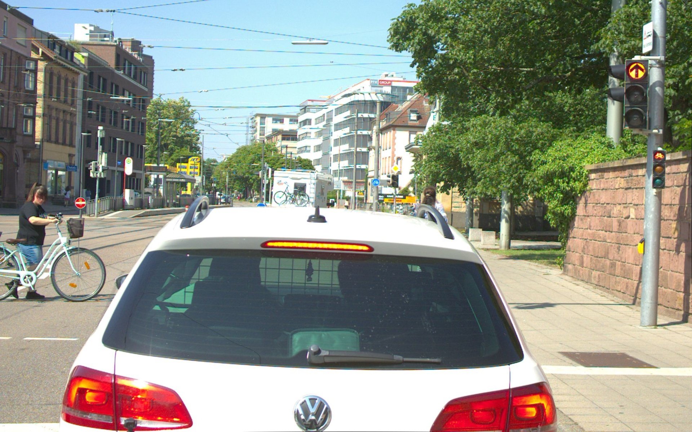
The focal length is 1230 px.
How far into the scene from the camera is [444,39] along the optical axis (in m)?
27.9

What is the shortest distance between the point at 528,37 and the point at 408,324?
931 inches

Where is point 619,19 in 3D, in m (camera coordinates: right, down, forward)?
(6.04, -4.18, 27.07)

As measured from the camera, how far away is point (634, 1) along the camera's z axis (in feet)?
79.2

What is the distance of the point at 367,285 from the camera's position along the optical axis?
393 cm

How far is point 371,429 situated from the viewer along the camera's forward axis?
362 cm

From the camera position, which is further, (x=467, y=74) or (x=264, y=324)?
(x=467, y=74)

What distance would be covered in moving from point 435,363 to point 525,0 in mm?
22293

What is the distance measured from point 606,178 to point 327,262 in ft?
56.9

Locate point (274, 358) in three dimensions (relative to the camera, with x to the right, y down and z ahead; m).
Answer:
(-0.20, 0.42, 3.59)

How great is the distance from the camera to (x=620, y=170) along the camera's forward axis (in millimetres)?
19695

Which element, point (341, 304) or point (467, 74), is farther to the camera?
point (467, 74)

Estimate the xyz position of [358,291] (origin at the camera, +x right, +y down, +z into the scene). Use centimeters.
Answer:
(5, 25, 386)

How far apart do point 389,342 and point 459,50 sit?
24.9 metres

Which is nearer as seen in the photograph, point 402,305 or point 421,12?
point 402,305

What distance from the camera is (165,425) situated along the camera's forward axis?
3615 millimetres

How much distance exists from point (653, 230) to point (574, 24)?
9012 millimetres

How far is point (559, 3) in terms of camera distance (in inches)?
923

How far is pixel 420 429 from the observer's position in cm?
363

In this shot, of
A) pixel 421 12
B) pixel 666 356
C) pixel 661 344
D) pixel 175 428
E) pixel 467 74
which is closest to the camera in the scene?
pixel 175 428

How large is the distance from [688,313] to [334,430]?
42.4 ft

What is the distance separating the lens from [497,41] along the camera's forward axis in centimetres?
2700

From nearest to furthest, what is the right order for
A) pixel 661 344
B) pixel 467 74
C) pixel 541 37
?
pixel 661 344, pixel 541 37, pixel 467 74
